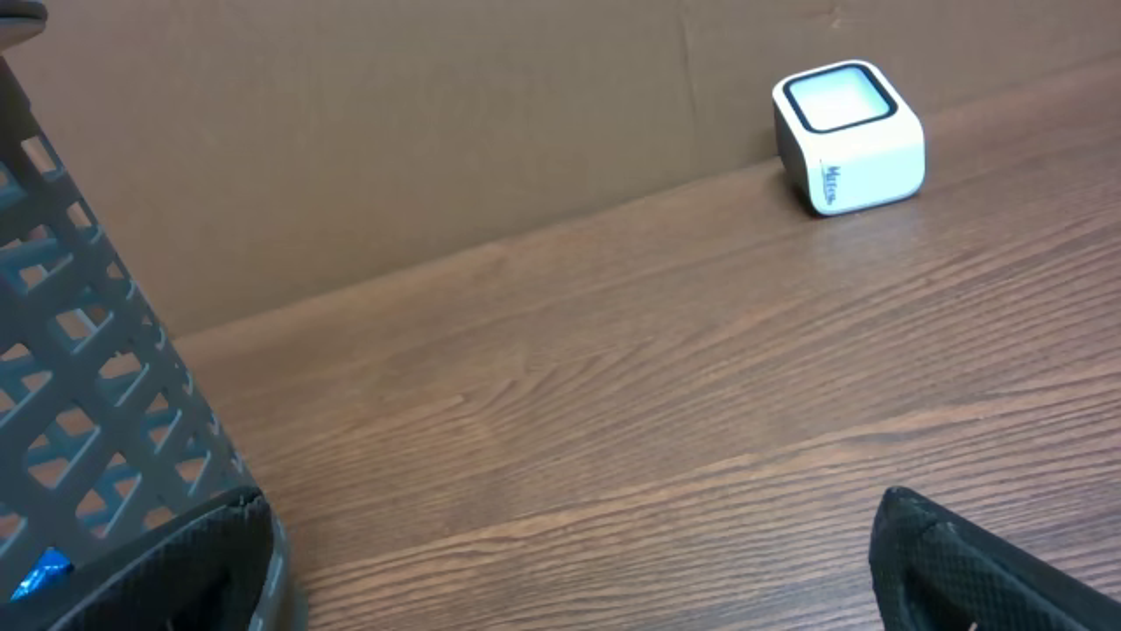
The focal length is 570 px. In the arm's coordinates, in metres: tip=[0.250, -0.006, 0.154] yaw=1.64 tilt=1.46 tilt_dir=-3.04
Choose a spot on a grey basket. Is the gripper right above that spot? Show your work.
Grey basket: pixel (137, 470)
Going straight down, the gripper lands: below the picture
Offset right in the picture ≈ -0.163 m
Offset up in the picture ≈ 0.074 m
Picture right, in the arm's axes = (cos(yaw), sin(yaw)) = (cos(1.64), sin(1.64)) = (-0.069, 0.998)
Picture up, in the arm's axes = (-sin(yaw), cos(yaw)) = (-0.998, -0.069)
Move = offset right · picture right + offset up · picture up = -0.163 · (-0.069, 0.998) + 0.074 · (-0.998, -0.069) = (-0.063, -0.168) m
Target = tip + move = (0.250, -0.006) + (-0.063, -0.168) = (0.187, -0.174) m
Length of the move = √((-0.063)² + (-0.168)²) = 0.179 m
Lined up (within 0.02 m)? 0.179 ≥ 0.02, so no
